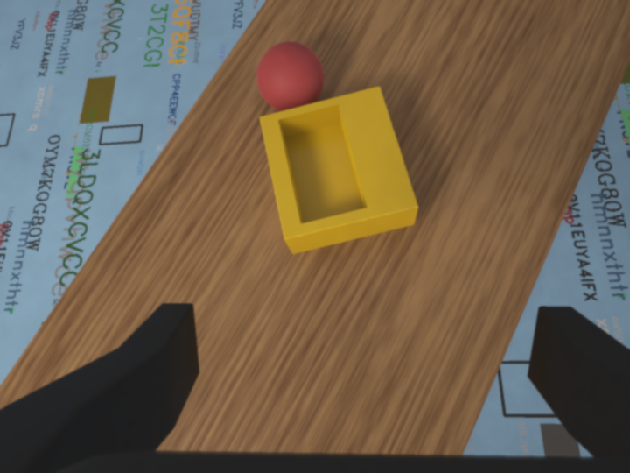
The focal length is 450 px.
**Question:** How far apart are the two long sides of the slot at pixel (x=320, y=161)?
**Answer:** About 3.5 centimetres.

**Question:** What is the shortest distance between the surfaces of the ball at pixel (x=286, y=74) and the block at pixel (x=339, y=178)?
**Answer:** About 0.5 centimetres.

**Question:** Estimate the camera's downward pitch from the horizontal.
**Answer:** About 70 deg.

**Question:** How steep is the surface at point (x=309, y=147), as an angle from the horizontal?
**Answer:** About 0 deg.

